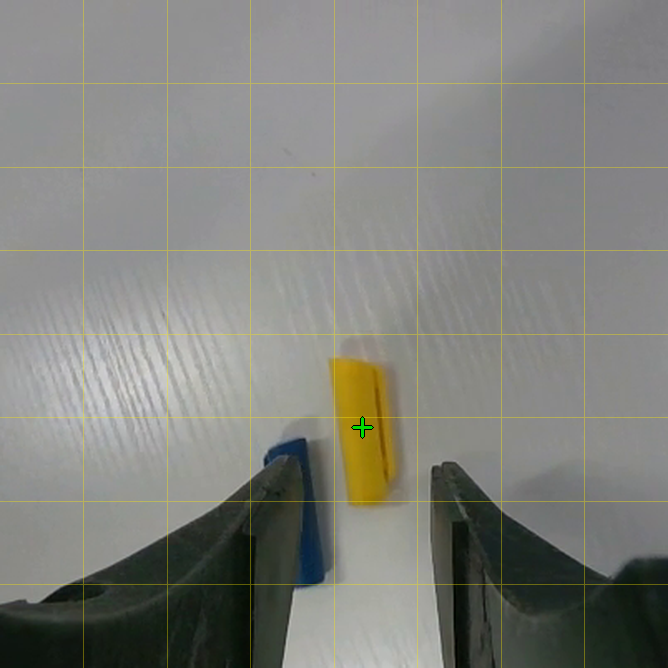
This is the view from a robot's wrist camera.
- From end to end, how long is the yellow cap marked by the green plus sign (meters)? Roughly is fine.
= 0.04
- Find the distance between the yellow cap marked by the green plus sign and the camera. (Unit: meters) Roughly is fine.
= 0.18
